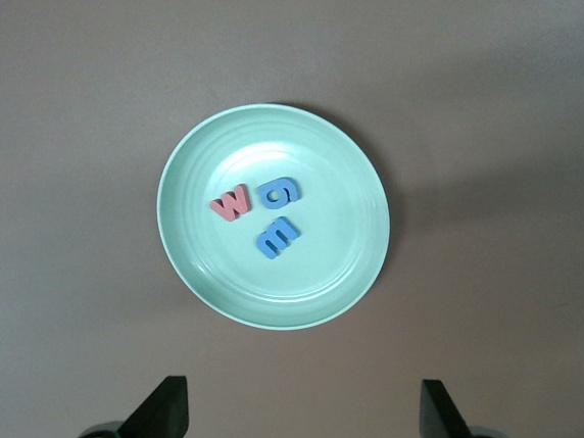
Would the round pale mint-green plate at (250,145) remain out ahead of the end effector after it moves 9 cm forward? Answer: yes
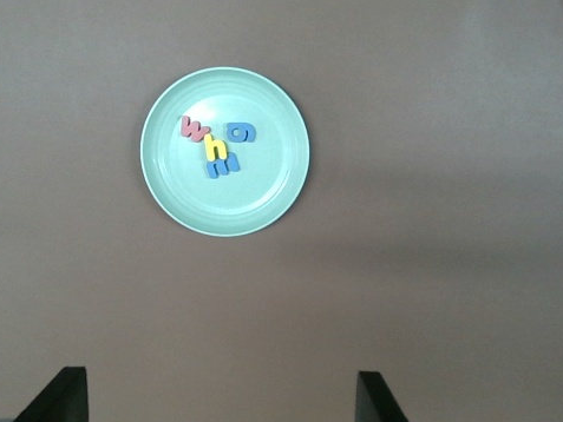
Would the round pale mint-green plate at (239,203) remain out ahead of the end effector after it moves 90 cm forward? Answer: no
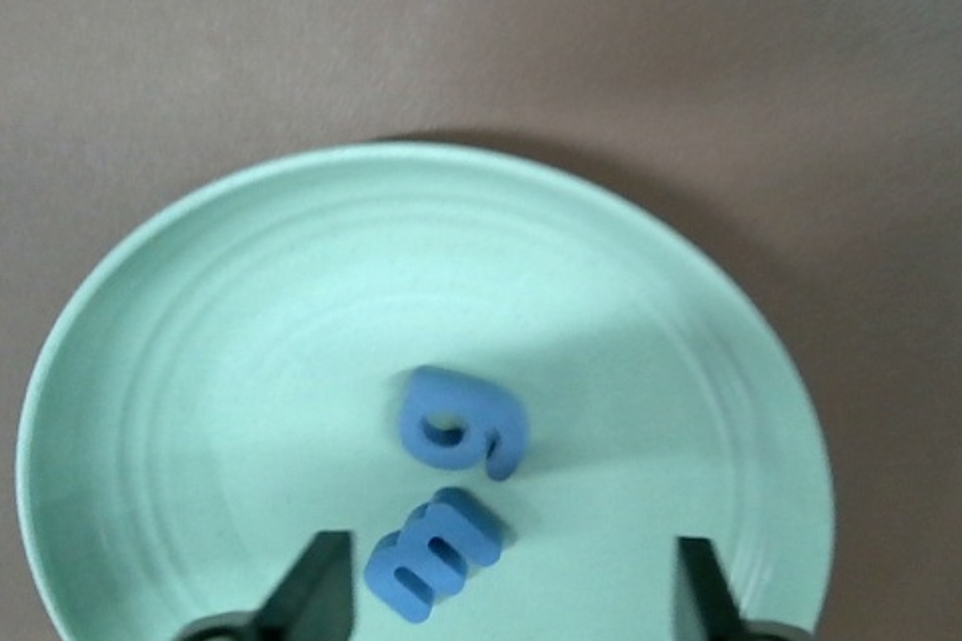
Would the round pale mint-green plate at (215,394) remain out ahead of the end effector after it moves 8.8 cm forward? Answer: no
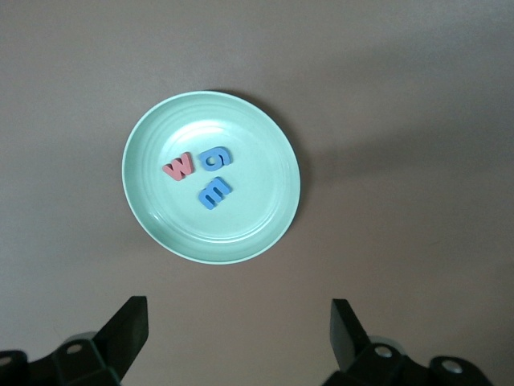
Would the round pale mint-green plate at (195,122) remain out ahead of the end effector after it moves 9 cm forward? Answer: yes
